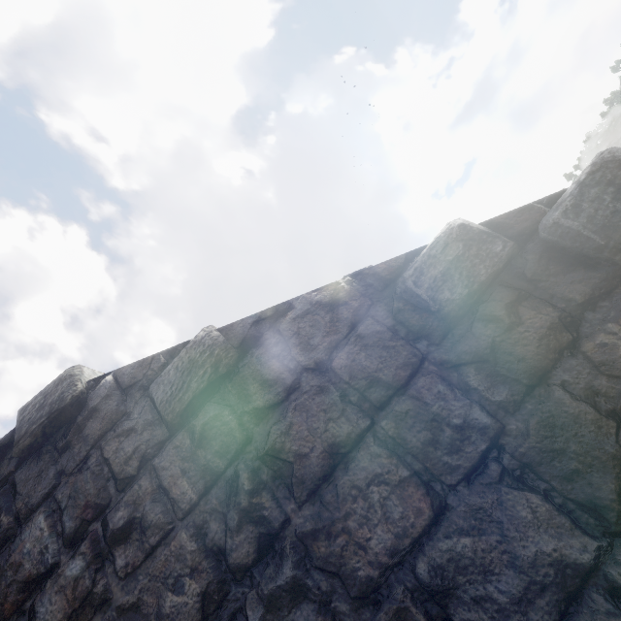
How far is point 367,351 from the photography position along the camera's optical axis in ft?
6.15

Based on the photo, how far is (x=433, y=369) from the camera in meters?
1.70

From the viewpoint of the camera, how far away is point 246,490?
177cm

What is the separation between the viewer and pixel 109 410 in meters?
2.41

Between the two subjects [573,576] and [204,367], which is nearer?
[573,576]

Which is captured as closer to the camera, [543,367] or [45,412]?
[543,367]

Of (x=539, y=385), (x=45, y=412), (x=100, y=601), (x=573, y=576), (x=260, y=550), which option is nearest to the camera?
(x=573, y=576)

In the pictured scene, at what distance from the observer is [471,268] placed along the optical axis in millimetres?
1811

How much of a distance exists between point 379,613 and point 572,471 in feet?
3.37

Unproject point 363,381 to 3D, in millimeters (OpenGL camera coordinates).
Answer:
(307, -414, -1804)

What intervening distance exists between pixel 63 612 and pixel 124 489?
69 centimetres

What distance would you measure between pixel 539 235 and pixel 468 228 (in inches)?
14.9

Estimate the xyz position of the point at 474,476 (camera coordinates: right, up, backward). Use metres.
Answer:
(0.76, -0.76, -1.43)

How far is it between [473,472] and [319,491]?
76 cm

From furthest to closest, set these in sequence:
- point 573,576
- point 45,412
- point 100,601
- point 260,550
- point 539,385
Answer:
point 45,412
point 100,601
point 260,550
point 539,385
point 573,576

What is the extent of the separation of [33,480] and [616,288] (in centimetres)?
402

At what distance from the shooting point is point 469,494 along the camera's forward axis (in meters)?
1.41

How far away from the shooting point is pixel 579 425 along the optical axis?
137 centimetres

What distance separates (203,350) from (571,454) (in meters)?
2.14

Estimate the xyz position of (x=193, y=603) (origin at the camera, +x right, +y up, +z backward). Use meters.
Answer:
(-0.61, -1.52, -1.61)

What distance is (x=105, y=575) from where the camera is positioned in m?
1.85

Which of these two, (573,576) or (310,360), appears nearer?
(573,576)

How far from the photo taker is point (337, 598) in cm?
141
